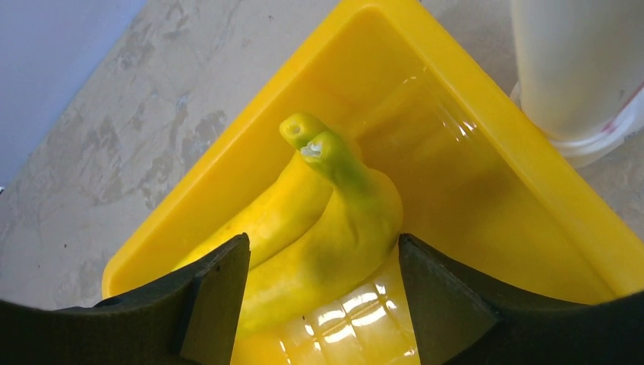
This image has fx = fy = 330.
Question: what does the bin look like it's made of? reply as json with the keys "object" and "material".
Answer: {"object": "bin", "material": "plastic"}

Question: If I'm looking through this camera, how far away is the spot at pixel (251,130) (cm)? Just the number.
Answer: 16.5

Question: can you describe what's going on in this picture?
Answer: two yellow bananas with greenish stems are lying in a yellow plastic bin, with a pair of black gripper fingers at the bottom of the view. the bin sits on a grey, mottled surface. part of a white, rounded object is standing just outside the bin on the right.

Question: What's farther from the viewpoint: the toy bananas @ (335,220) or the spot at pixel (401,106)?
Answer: spot at pixel (401,106)

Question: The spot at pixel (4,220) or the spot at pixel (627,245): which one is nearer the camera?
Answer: spot at pixel (627,245)

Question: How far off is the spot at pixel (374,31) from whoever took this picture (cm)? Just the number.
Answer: 13.7

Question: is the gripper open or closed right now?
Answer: it looks open

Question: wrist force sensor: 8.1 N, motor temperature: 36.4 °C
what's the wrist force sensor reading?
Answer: the wrist force sensor reads 8.1 N.

